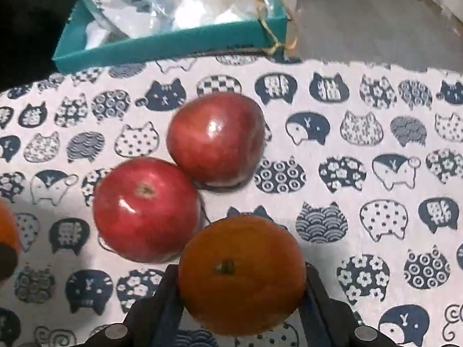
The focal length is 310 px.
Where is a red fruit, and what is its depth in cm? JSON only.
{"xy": [146, 206], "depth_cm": 17.3}
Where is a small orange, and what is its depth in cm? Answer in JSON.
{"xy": [243, 270], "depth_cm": 8.9}
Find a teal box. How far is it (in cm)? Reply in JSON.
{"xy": [243, 35], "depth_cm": 38.4}
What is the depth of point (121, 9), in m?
0.40
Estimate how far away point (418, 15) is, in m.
1.11
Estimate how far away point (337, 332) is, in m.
0.08
